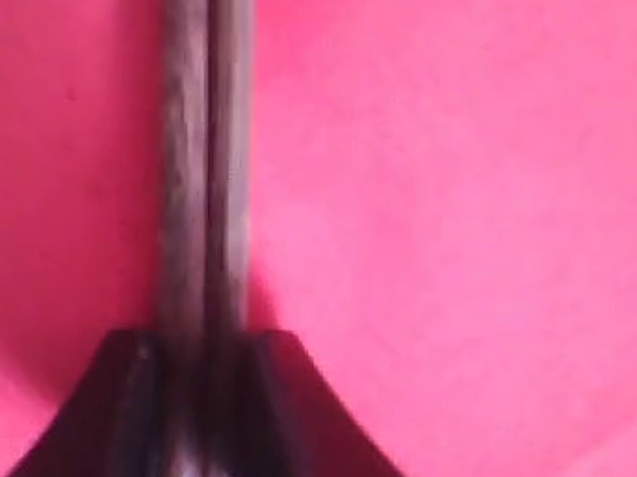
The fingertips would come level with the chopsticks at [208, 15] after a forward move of 0.011 meters.
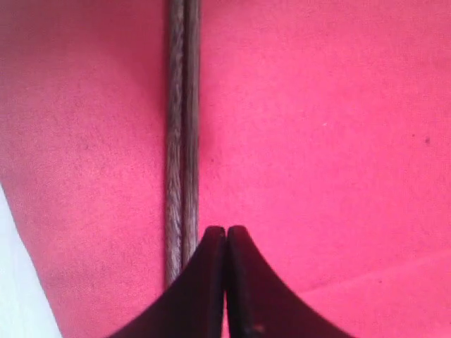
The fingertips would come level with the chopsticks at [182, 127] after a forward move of 0.043 meters.
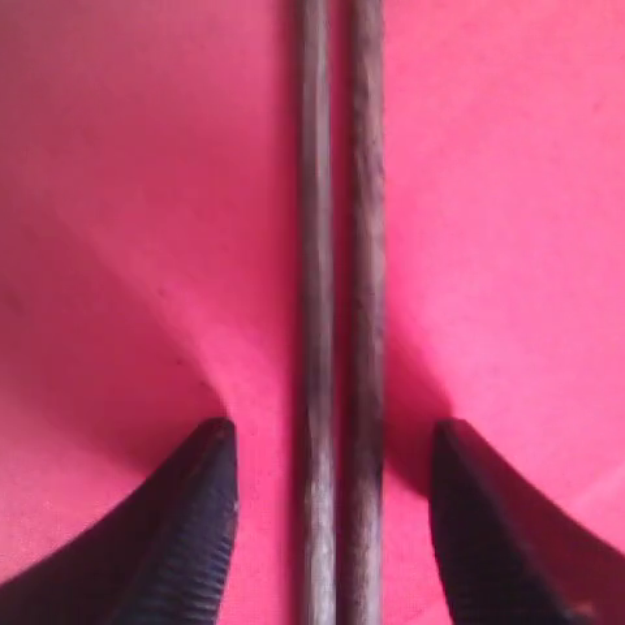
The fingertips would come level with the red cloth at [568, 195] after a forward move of 0.020 meters.
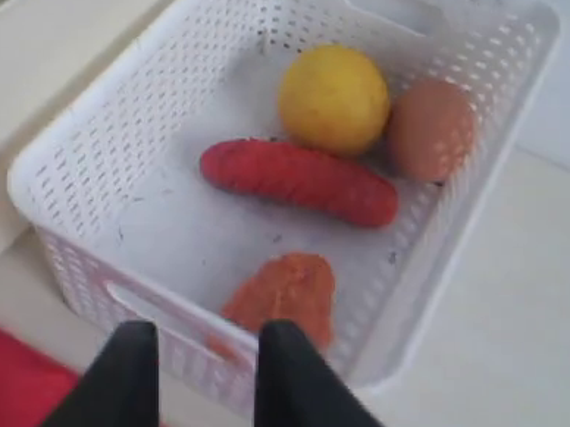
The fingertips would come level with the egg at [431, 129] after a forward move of 0.223 meters.
